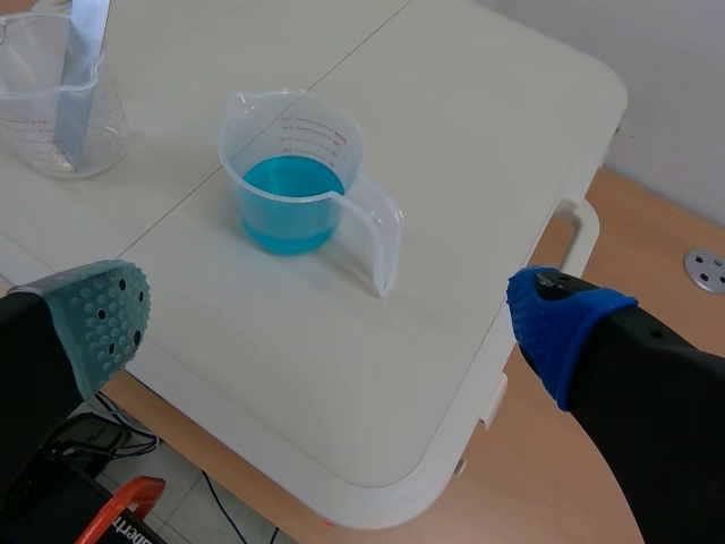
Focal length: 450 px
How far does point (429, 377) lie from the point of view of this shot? around 29.4 cm
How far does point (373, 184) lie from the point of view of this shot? around 27.1 cm
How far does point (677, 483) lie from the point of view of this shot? around 6.6 cm
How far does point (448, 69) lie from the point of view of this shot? around 44.7 cm
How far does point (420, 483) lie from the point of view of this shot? around 26.2 cm
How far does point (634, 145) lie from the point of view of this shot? around 68.1 cm
